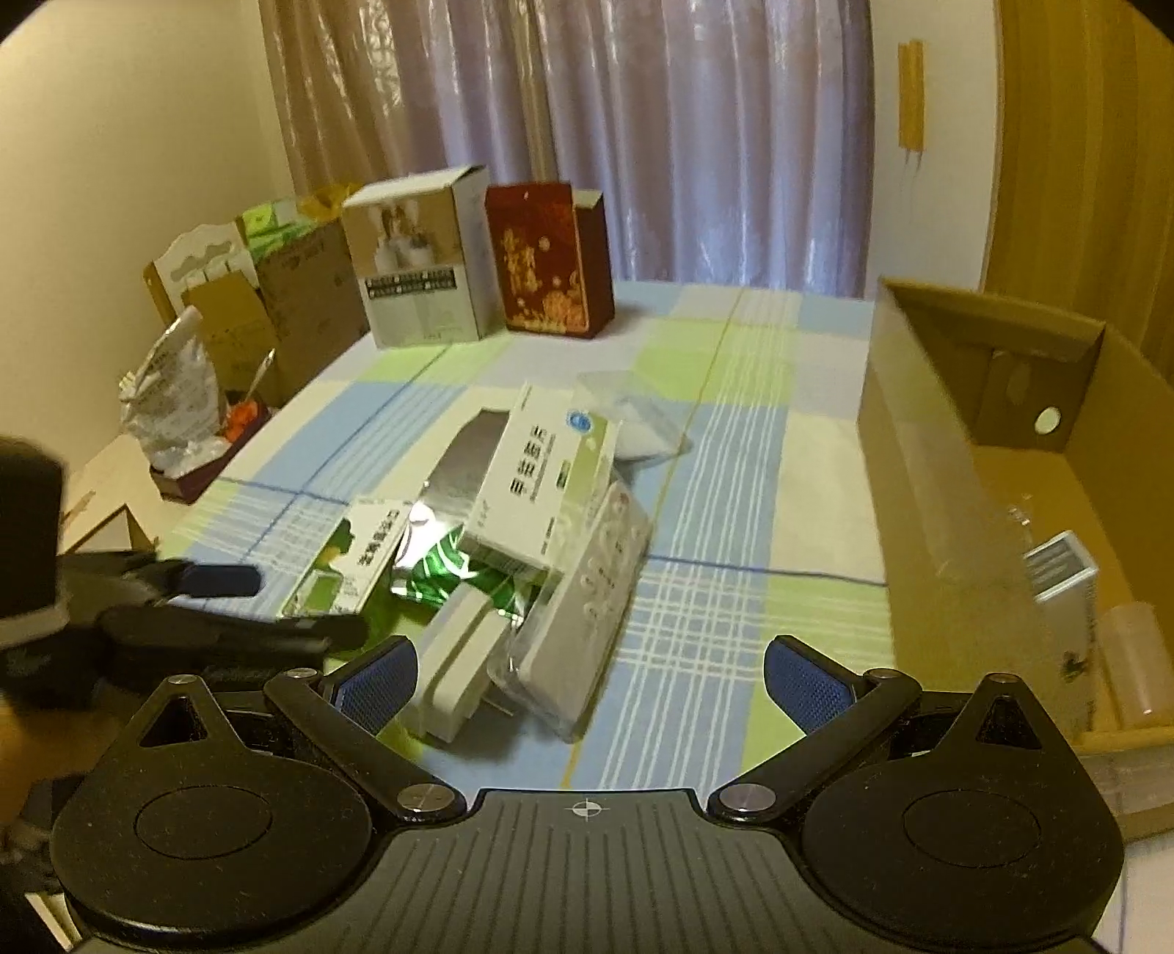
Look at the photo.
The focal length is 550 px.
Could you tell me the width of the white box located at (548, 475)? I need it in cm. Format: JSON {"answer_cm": 6.6}
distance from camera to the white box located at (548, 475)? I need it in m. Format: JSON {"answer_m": 0.318}
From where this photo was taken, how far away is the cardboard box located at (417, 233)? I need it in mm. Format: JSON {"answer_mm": 495}
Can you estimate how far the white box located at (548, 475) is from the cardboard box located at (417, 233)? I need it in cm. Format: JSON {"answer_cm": 35.1}
